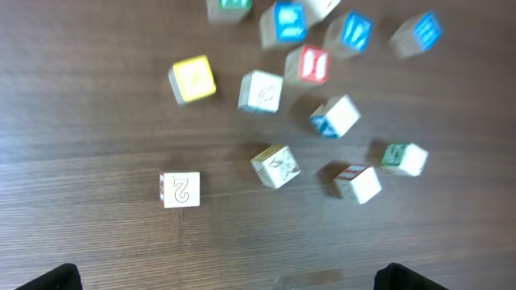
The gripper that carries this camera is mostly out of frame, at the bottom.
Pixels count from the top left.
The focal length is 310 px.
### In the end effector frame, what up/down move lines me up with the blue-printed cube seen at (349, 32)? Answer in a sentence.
Offset is 6.1 centimeters up.

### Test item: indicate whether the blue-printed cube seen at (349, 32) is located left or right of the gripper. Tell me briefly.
My answer: right.

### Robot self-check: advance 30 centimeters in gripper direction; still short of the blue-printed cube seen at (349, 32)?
nope

